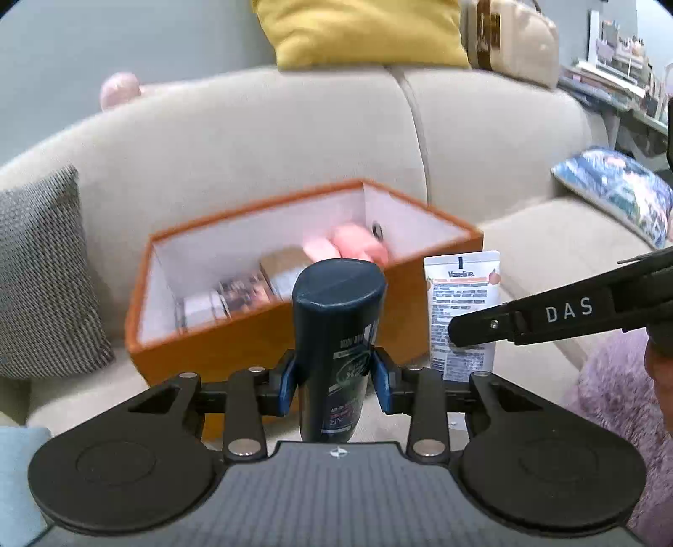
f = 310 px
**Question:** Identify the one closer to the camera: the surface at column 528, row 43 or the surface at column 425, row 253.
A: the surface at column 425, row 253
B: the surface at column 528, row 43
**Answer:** A: the surface at column 425, row 253

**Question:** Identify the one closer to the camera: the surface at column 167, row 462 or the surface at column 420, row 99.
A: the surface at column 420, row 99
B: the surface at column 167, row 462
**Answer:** B: the surface at column 167, row 462

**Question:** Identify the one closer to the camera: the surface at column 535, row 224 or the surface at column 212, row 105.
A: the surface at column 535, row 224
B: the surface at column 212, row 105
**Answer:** B: the surface at column 212, row 105

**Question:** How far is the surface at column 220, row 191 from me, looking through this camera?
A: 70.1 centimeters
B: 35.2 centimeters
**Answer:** B: 35.2 centimeters

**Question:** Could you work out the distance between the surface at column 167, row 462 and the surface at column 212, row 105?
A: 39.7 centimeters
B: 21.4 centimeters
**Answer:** A: 39.7 centimeters

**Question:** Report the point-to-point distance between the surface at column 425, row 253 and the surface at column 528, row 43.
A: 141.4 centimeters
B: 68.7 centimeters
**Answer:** B: 68.7 centimeters

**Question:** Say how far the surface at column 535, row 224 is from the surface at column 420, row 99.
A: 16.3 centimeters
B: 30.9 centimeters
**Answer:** B: 30.9 centimeters

